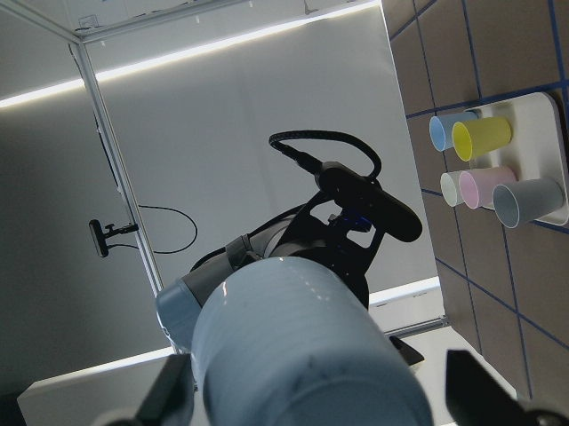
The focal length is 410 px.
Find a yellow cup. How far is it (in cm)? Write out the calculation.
Position in the image: (478, 137)
Edges: (475, 120), (488, 152)
Size in the image = √((488 − 475)² + (152 − 120)²) = 35 px
Physical size ≈ 6.5 cm
Distance from the camera = focal length × physical size / size in the image = 410 × 6.5 / 35 = 76.1 cm
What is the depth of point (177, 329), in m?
0.421
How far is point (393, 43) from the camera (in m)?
1.239
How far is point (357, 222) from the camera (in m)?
0.331
